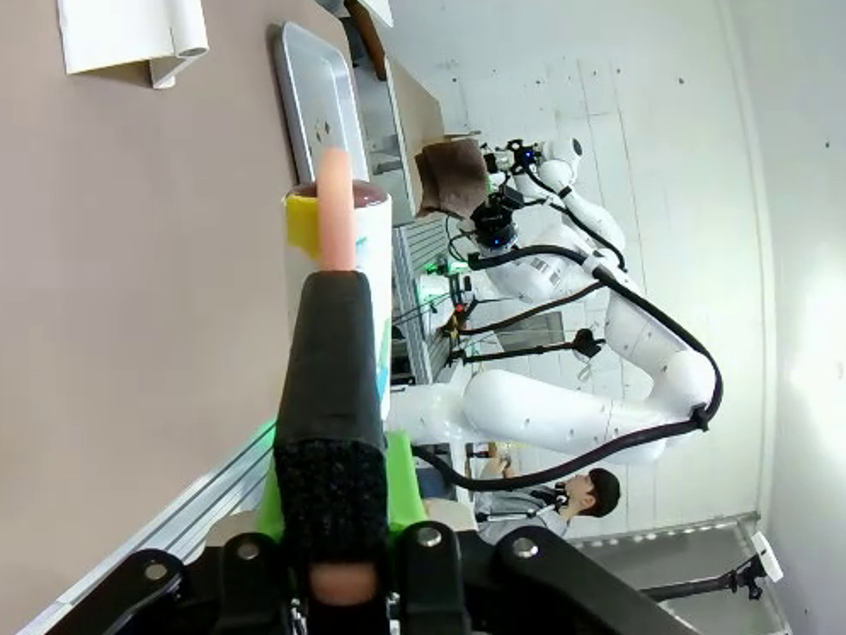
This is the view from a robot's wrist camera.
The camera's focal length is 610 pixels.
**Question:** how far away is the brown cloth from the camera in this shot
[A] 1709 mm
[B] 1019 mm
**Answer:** B

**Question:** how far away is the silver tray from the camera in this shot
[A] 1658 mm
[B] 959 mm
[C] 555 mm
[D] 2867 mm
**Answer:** B

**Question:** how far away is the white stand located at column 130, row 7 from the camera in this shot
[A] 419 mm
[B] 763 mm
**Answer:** A

